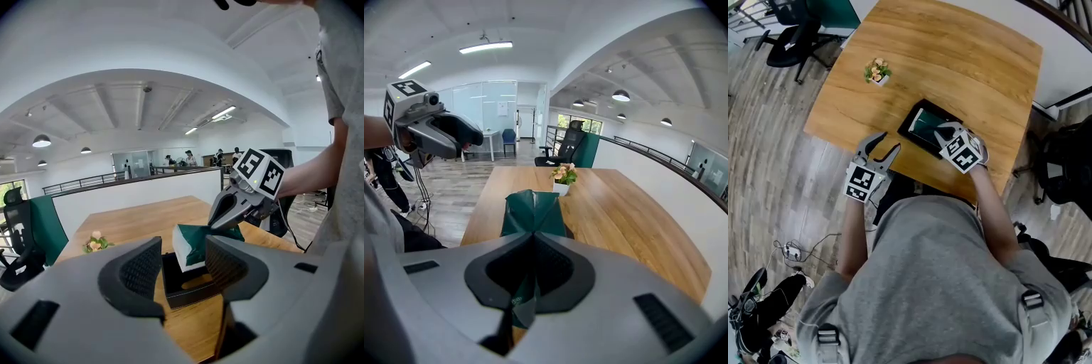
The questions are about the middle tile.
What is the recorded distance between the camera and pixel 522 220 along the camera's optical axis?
0.393 ft

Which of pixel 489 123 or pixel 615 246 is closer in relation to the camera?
pixel 615 246

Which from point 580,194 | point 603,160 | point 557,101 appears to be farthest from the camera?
point 557,101

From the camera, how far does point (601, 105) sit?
4.69 m

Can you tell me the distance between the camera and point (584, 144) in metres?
1.44

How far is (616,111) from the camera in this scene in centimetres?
490.0

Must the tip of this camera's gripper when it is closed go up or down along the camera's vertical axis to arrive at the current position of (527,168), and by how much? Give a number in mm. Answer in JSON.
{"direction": "up", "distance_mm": 138}

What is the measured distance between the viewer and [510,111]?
3.07m

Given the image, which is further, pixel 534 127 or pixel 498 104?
pixel 534 127

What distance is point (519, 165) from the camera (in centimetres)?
278.5

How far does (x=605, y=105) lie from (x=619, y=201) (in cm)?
663.1

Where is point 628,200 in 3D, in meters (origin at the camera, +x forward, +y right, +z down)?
(0.516, 0.458, 0.105)

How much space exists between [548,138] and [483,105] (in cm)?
261.9

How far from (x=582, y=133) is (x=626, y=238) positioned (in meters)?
1.45

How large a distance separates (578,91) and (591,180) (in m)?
6.03

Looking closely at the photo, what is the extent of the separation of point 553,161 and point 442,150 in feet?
5.63

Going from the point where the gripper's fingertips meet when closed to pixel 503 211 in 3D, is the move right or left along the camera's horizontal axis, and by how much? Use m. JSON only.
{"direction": "left", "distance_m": 0.143}

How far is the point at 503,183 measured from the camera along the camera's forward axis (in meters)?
0.52

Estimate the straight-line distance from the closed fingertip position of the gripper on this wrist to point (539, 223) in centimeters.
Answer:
1.8

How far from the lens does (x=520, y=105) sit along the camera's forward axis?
161.96 inches

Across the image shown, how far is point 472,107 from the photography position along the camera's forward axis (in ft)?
8.82

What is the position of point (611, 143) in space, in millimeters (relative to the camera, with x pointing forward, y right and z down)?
(958, 663, -382)

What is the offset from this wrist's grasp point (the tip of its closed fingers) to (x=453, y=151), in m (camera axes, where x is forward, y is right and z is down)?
(-0.004, -0.097, -0.088)

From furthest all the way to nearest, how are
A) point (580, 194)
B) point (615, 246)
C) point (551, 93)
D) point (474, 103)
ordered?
point (551, 93), point (474, 103), point (580, 194), point (615, 246)

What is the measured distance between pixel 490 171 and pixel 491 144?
2.703ft

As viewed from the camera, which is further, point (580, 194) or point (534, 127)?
point (534, 127)

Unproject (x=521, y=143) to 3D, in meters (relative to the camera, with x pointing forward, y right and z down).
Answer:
(5.121, -1.222, -1.962)
